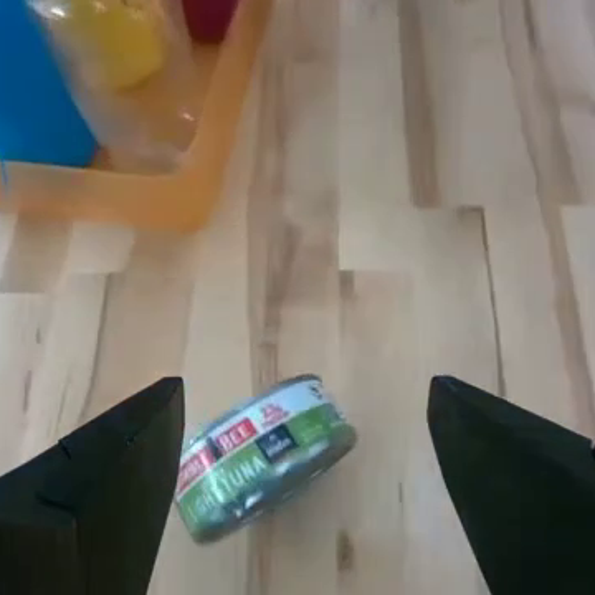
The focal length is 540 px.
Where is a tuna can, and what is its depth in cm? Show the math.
Position in the image: (260, 458)
Edges: (177, 506), (334, 405)
Size in pixels = sqrt((334 - 177)**2 + (506 - 405)**2) = 187 px
True size ~ 7.5 cm
Distance from the camera = focal length * true size / size in pixels = 540 * 7.5 / 187 = 21.7 cm
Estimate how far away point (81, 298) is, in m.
0.337
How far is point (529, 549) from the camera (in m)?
0.075
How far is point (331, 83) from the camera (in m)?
0.383
